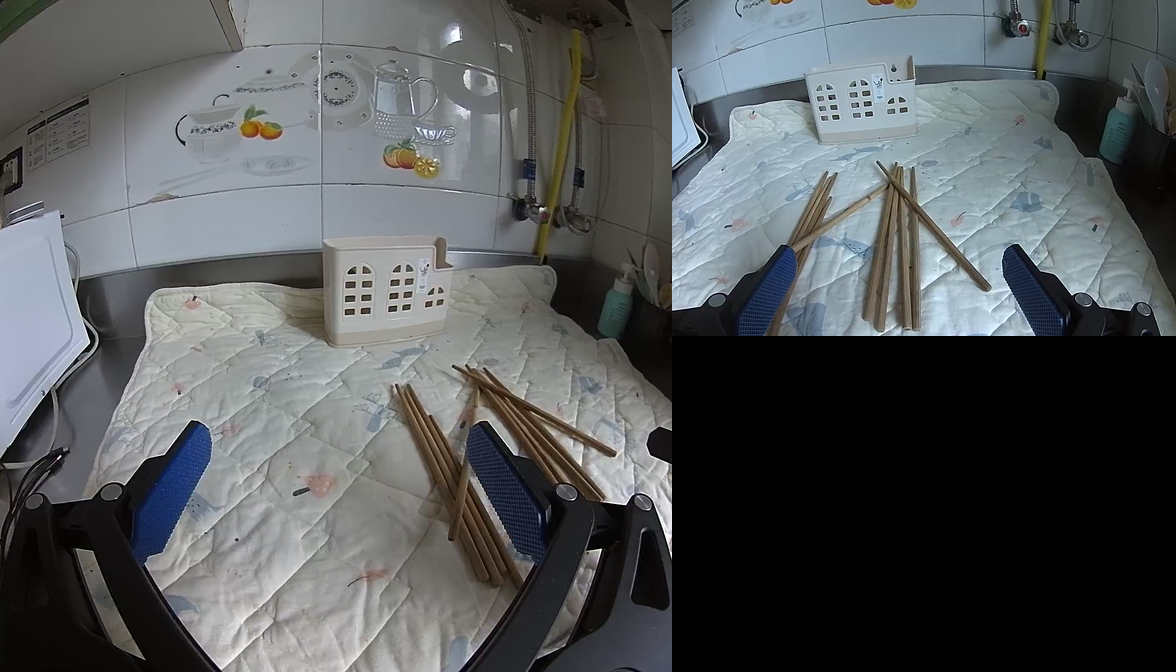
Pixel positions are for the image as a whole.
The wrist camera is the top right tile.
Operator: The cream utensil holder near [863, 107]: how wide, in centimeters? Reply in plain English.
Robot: The cream utensil holder near [863, 107] measures 19.0 cm across.
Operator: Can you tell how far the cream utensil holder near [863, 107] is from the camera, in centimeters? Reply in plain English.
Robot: The cream utensil holder near [863, 107] sits 43.5 cm from the camera.
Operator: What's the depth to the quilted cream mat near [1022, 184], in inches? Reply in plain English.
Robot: The quilted cream mat near [1022, 184] lies at roughly 12.7 in from the camera.
